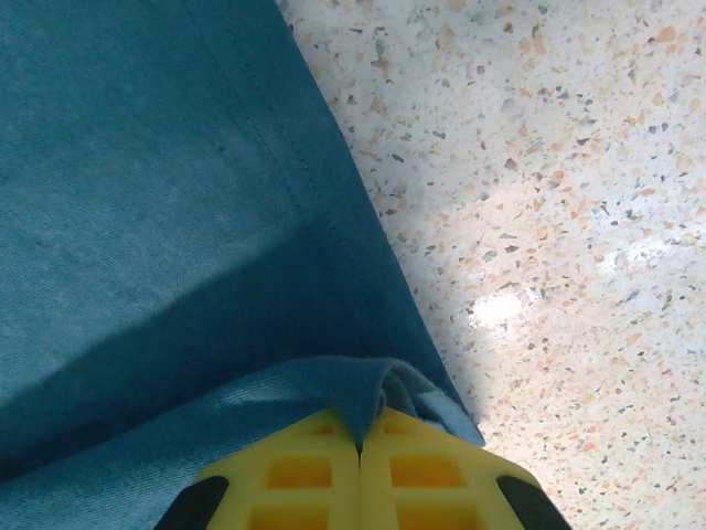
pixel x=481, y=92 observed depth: 10.7 cm
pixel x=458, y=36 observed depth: 10.2 cm
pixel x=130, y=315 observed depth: 12.3 cm
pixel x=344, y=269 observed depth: 12.0 cm
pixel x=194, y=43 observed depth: 9.7 cm
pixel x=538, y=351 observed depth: 14.0 cm
